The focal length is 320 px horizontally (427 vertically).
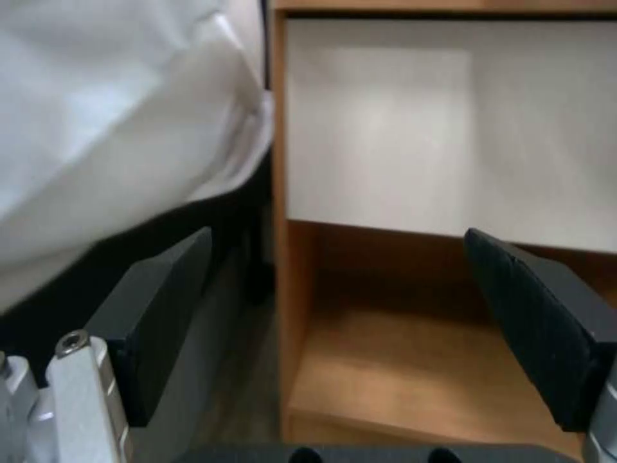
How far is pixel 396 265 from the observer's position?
2.141 ft

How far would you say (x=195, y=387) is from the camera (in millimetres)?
498

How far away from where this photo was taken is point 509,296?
98mm

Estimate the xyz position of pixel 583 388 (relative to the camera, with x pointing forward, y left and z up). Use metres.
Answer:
(0.073, -0.065, -0.028)

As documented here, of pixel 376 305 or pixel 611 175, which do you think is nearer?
pixel 611 175

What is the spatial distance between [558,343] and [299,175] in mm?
244

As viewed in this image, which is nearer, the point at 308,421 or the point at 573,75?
the point at 573,75

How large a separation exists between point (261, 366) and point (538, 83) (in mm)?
508

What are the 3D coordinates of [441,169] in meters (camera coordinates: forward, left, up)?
(0.274, -0.117, 0.040)

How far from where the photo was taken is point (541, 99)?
0.243 meters

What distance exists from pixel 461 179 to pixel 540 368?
0.690 ft

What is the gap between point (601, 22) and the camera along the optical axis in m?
0.222

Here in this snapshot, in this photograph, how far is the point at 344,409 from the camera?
433 mm

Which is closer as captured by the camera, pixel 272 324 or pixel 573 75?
pixel 573 75

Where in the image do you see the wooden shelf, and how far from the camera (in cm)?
(411, 373), 48.1 cm

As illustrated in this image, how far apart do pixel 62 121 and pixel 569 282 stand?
16.8cm

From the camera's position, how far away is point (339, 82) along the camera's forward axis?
0.878 ft

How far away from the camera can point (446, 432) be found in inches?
16.01
